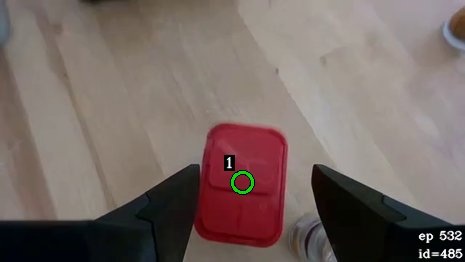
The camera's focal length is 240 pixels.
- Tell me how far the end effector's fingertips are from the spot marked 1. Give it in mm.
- approx. 20mm
